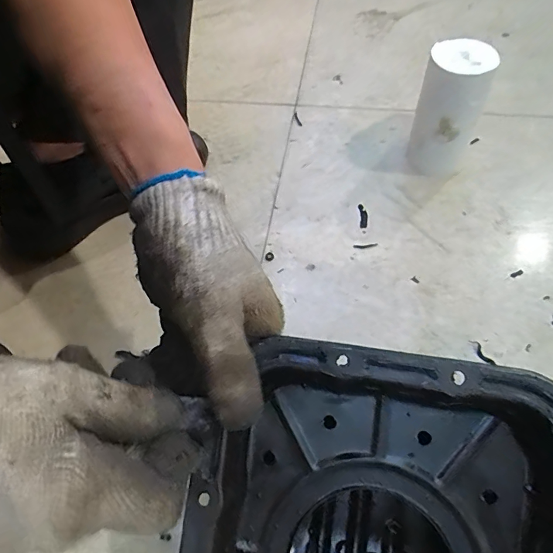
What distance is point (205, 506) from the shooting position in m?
0.23

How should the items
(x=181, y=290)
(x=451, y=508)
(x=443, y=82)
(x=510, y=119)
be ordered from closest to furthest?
(x=181, y=290), (x=451, y=508), (x=443, y=82), (x=510, y=119)

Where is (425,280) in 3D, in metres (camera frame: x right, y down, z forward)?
(0.169, 0.005, 0.491)

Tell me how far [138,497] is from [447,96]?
18.89 inches

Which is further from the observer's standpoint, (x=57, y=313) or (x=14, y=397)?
(x=57, y=313)

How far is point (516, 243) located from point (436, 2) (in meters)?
0.47

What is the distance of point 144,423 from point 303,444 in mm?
102

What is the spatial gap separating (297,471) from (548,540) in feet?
0.45

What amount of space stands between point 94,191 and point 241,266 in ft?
1.12

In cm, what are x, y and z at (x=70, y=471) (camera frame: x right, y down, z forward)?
(-8.1, 7.7, 17.0)

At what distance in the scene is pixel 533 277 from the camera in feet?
1.61

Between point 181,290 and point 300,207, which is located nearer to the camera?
point 181,290

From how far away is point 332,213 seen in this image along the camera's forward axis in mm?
553

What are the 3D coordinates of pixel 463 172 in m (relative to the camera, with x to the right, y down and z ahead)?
(0.239, -0.133, 0.553)

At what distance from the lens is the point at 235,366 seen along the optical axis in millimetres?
222

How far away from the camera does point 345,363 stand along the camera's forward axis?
0.23 m

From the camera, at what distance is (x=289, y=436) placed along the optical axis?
0.27 m

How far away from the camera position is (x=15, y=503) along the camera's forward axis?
0.16 metres

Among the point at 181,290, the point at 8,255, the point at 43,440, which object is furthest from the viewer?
the point at 8,255

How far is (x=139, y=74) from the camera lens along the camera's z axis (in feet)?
0.86

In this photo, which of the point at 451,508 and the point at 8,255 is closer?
the point at 451,508

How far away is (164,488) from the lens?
0.633 feet

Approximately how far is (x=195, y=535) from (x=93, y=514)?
79 mm
